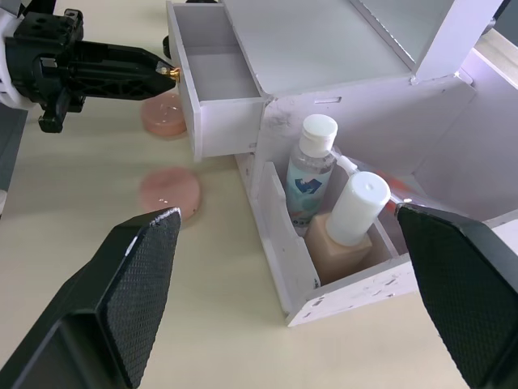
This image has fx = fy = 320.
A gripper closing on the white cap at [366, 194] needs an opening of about 1 inch.
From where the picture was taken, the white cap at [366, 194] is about 7 inches away.
